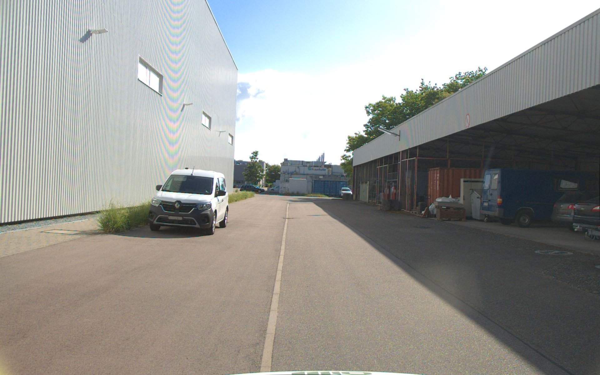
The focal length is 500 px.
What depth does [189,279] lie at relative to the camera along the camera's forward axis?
8.00 meters

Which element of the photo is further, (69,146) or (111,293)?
(69,146)

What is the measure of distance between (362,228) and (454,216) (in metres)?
7.42

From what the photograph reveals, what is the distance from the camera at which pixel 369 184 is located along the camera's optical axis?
5039 centimetres

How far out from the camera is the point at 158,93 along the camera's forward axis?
85.5 ft

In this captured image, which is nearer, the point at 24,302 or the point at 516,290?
the point at 24,302

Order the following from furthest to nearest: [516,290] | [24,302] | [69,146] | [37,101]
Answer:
[69,146], [37,101], [516,290], [24,302]

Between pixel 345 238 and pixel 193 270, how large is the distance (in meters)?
6.97

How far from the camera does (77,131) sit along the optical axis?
642 inches

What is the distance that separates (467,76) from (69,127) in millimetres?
65287

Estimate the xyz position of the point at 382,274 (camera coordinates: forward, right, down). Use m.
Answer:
(8.86, 1.36, 1.51)

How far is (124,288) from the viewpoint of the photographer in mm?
6984

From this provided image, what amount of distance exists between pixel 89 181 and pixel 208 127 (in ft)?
80.6

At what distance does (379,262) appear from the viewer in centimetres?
1025

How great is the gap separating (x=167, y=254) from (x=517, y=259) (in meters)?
7.42

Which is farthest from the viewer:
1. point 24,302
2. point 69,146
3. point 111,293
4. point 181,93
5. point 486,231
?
point 181,93

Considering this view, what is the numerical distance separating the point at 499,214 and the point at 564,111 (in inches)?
255

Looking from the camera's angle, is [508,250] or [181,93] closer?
[508,250]

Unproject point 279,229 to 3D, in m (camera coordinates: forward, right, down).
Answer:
(18.09, -0.92, 1.53)

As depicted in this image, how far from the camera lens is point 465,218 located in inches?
934

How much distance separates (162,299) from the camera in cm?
654

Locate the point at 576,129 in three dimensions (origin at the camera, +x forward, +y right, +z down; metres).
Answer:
(28.06, 15.07, -2.91)

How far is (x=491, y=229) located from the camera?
59.8 feet
